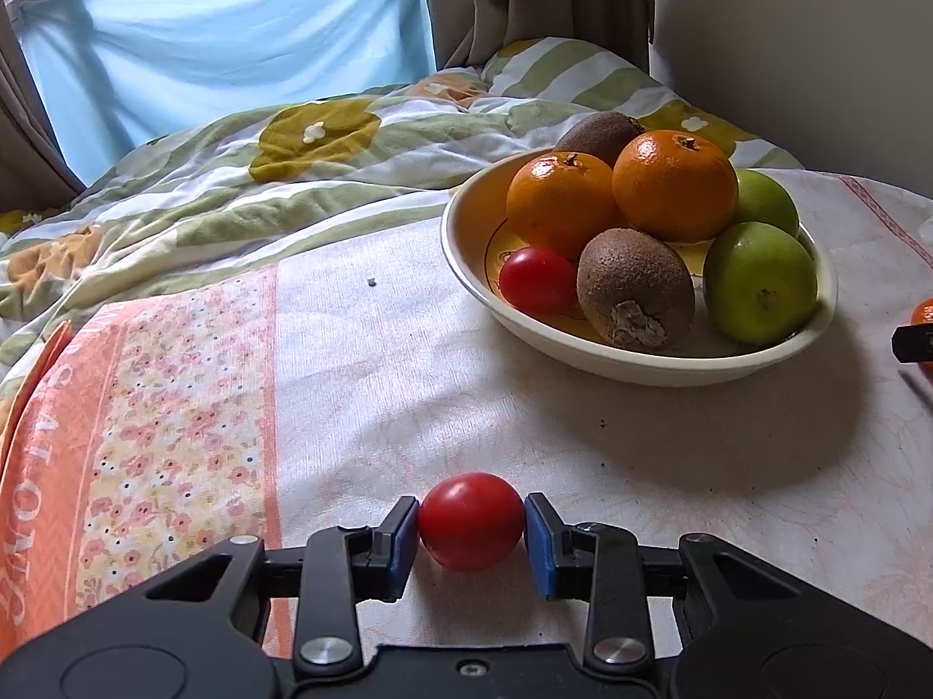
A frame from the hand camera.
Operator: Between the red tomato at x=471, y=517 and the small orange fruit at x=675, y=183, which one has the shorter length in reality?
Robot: the red tomato
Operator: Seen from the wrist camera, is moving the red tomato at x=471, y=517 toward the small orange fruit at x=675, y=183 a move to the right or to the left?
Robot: right
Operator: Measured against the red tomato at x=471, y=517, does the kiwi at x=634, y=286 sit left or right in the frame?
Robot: right
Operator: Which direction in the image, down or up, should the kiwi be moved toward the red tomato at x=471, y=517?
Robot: down
